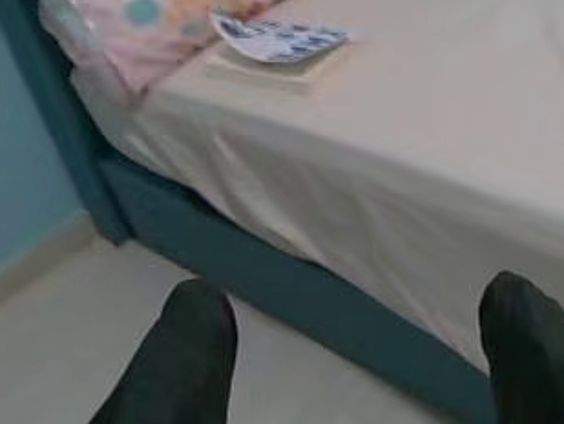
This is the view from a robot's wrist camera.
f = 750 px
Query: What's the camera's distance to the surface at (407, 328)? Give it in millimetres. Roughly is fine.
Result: 892
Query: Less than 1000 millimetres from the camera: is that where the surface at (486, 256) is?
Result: Yes.
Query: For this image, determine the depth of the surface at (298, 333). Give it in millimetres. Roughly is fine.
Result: 1134
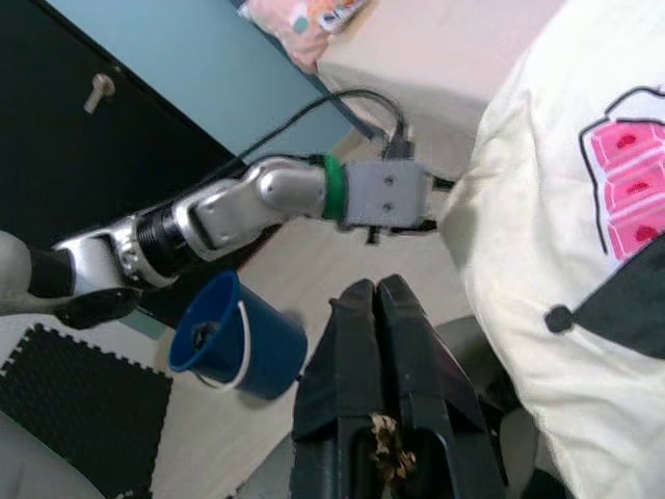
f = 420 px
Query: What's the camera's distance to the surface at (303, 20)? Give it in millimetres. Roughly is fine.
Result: 1240
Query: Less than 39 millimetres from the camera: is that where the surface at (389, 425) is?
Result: No.
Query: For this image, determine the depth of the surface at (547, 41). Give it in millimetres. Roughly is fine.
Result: 316
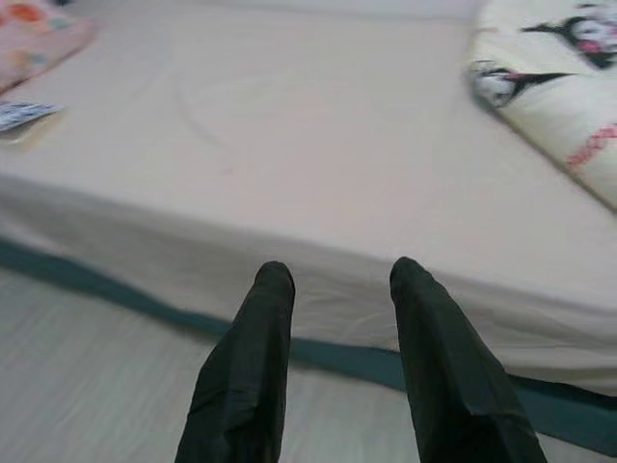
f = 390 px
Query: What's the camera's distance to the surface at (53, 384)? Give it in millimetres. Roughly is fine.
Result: 855
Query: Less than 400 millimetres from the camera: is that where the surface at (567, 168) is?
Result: No.
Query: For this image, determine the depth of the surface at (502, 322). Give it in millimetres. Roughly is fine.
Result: 500
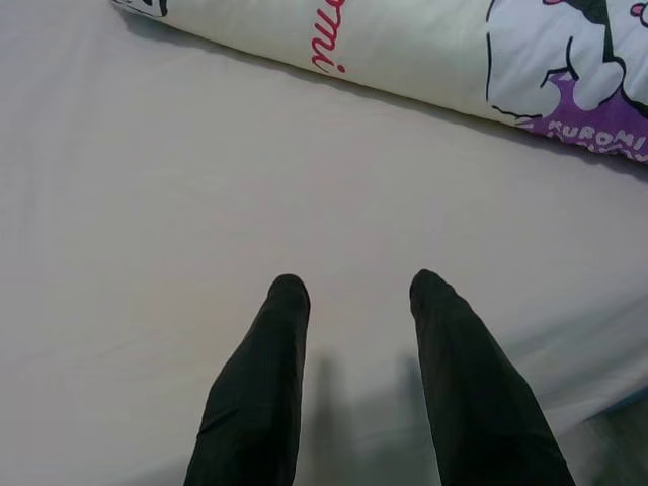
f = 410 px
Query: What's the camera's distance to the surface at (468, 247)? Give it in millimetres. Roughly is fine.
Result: 227
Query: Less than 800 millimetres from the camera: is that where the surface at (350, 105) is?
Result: Yes.
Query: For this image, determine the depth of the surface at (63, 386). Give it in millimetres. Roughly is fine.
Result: 197
